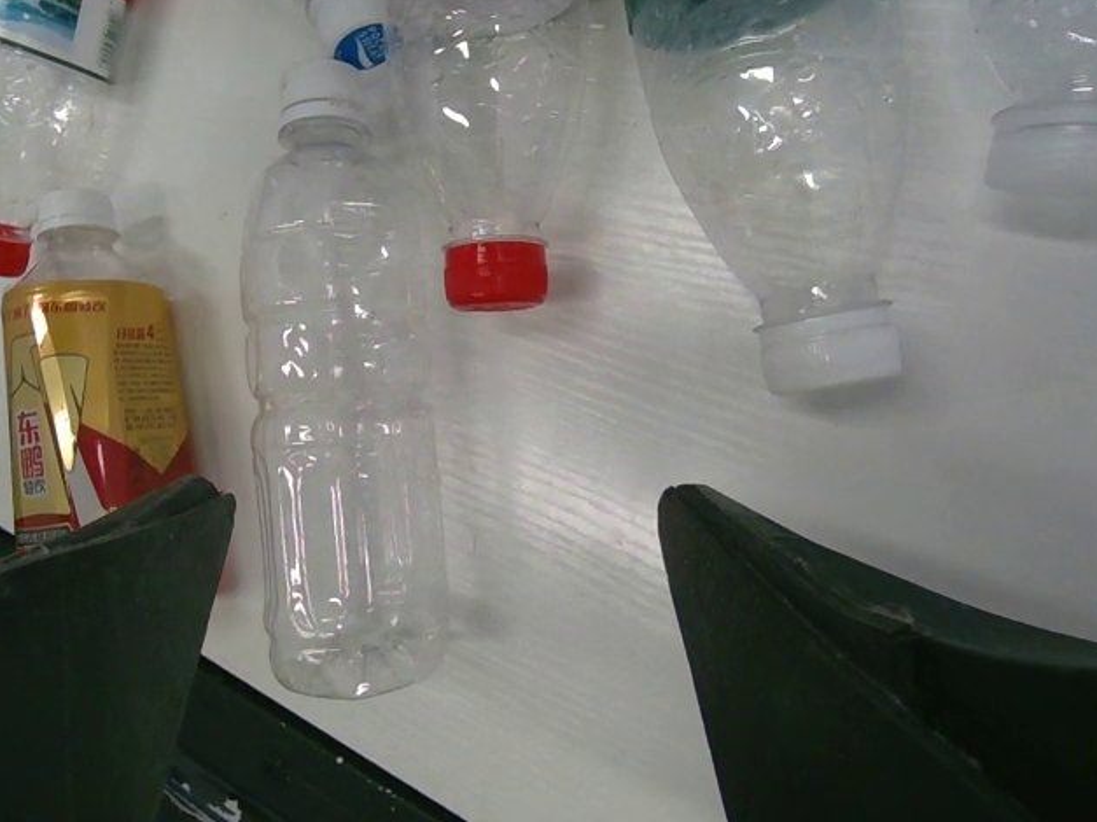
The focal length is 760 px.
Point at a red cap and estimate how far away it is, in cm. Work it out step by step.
Pixel: (494, 270)
Edges: (445, 275), (546, 275)
Size in pixels = 546 - 445 = 101 px
True size ≈ 3.1 cm
Distance from the camera = focal length * true size / size in pixels = 760 * 3.1 / 101 = 23.3 cm
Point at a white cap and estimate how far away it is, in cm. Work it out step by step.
Pixel: (828, 350)
Edges: (823, 316), (836, 385)
Size in pixels = sqrt((836 - 823)^2 + (385 - 316)^2) = 70 px
True size ≈ 1.7 cm
Distance from the camera = focal length * true size / size in pixels = 760 * 1.7 / 70 = 18.5 cm
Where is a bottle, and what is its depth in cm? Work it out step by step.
Pixel: (338, 348)
Edges: (314, 61), (363, 697)
Size in pixels = sqrt((363 - 314)^2 + (697 - 61)^2) = 638 px
True size ≈ 20.9 cm
Distance from the camera = focal length * true size / size in pixels = 760 * 20.9 / 638 = 24.9 cm
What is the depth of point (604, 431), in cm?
25.5
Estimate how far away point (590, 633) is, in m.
0.26
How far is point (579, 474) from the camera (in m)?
0.26
